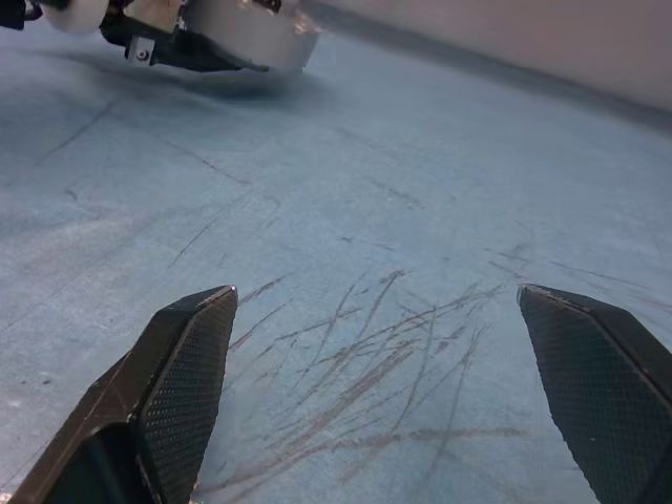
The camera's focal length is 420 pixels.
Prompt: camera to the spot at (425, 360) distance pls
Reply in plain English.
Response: The spot at (425, 360) sits 133 mm from the camera.

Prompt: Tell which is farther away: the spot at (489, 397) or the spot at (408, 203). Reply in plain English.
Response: In this photo, of the spot at (489, 397) and the spot at (408, 203), the more distant one is the spot at (408, 203).

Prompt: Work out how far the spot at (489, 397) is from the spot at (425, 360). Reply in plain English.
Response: The real-world distance between the spot at (489, 397) and the spot at (425, 360) is approximately 22 mm.

